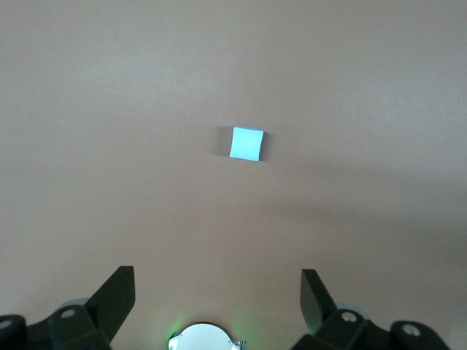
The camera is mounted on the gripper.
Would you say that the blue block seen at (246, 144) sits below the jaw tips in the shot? no
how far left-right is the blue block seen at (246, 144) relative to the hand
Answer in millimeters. right: 31 millimeters
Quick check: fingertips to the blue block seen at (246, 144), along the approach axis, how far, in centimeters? 42.1 centimeters
